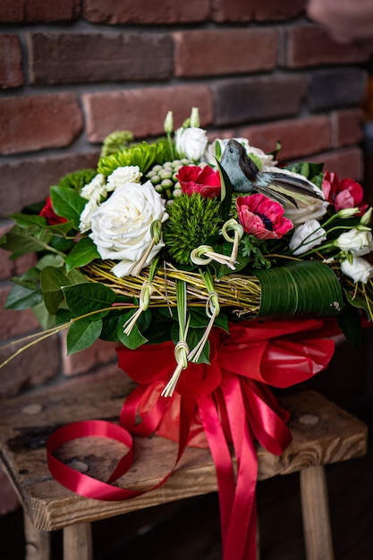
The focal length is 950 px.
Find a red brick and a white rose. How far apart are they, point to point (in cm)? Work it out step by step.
Red brick: at (98, 57), depth: about 129.2 cm
White rose: at (128, 224), depth: about 100.6 cm
Gap across the image: about 24.9 cm
Depth gap = 129.2 - 100.6 = 28.6 cm
Straight-line distance = sqrt(gap across the image^2 + depth gap^2) = sqrt(24.9^2 + 28.6^2) = 37.9 cm
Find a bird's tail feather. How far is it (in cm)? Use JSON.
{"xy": [295, 185], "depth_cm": 103.2}
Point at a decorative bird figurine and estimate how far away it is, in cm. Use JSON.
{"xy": [265, 179], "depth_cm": 103.4}
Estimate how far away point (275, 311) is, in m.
1.002
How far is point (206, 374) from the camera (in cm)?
108.3
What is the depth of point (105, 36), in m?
1.295
